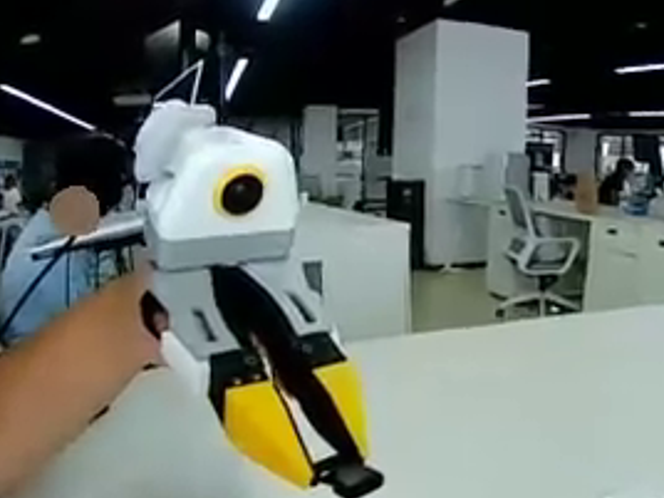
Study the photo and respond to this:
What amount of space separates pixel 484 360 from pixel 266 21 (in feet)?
16.67

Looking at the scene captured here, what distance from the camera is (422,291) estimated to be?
4.09 metres

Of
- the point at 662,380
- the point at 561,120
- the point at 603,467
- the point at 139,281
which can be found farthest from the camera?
the point at 561,120

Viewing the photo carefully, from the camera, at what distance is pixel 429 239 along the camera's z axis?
4.85 meters

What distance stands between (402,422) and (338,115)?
5.42 meters

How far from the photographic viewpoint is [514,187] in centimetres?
345.7

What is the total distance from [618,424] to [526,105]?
4965 mm

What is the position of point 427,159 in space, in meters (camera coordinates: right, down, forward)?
(0.873, -0.858, 4.866)

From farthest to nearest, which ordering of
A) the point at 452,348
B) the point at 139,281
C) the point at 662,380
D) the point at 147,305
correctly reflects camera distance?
the point at 452,348
the point at 662,380
the point at 139,281
the point at 147,305

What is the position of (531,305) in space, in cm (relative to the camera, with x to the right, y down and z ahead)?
(136.5, 37.7, 338.5)

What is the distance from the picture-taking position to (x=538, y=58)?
16.841ft

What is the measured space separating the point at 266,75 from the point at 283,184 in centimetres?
590.3

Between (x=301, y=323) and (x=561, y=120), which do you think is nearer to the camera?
(x=301, y=323)

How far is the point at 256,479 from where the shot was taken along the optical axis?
15.64 inches

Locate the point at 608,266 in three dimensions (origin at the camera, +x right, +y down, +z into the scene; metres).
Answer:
(1.553, 0.062, 2.668)

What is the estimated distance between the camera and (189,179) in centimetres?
25.8

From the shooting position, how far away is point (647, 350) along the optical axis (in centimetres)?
62.5

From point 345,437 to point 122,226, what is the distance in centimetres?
67.1

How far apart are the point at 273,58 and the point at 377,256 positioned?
14.156 feet

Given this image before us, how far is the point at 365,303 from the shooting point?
7.162 ft

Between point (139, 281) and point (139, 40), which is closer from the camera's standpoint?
point (139, 281)

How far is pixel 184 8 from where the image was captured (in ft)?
14.04

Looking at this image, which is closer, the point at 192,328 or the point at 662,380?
the point at 192,328
